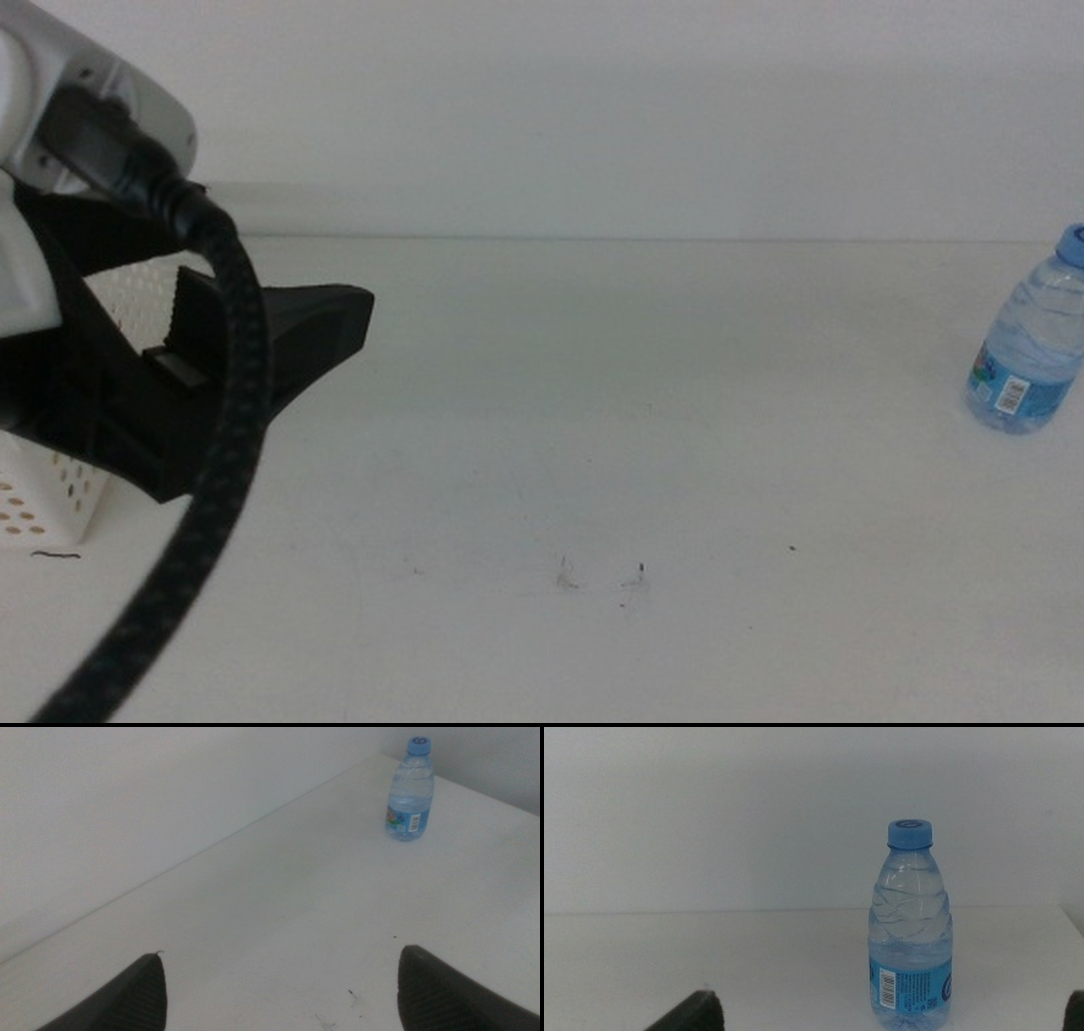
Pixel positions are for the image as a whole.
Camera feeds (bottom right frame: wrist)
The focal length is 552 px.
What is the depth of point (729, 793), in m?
0.59
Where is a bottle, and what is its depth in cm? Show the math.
Location: (911, 929)
Endpoints: (868, 927), (952, 927)
Size in the image = 952 - 868 = 84 px
Actual size ≈ 6.1 cm
Depth = focal length * actual size / size in the image = 552 * 6.1 / 84 = 40.1 cm
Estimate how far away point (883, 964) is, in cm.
40.7
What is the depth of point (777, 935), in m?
0.59
